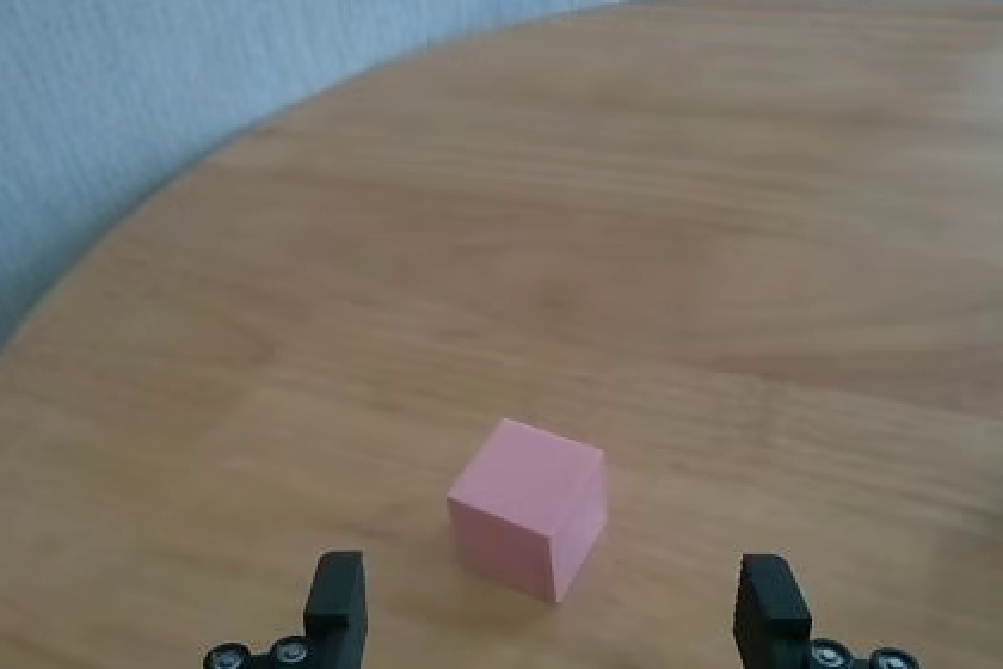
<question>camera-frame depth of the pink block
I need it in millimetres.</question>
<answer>The camera is 229 millimeters from the pink block.</answer>
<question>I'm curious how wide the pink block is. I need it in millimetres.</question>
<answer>About 41 millimeters across.</answer>
